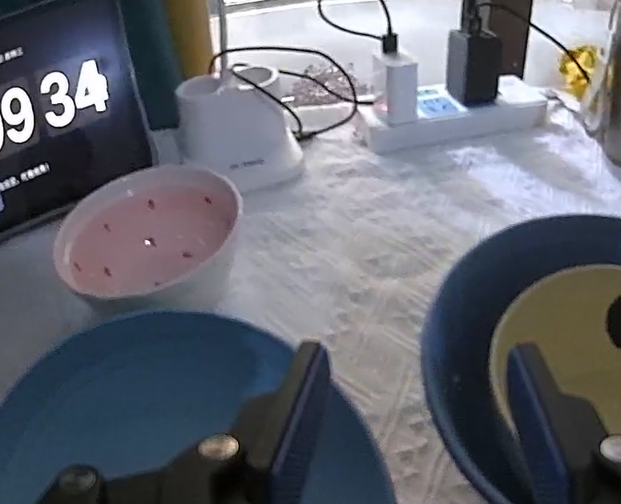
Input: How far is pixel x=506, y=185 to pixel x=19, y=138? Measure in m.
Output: 0.406 metres
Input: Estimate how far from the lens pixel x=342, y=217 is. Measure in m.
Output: 0.359 metres
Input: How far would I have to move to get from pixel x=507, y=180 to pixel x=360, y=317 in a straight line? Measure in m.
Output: 0.184 metres
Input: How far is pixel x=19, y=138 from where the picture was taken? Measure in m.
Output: 0.352 metres
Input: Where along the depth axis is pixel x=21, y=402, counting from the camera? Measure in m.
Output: 0.207 metres
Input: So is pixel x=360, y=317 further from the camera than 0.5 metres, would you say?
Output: No
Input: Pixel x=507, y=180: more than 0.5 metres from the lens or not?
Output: No
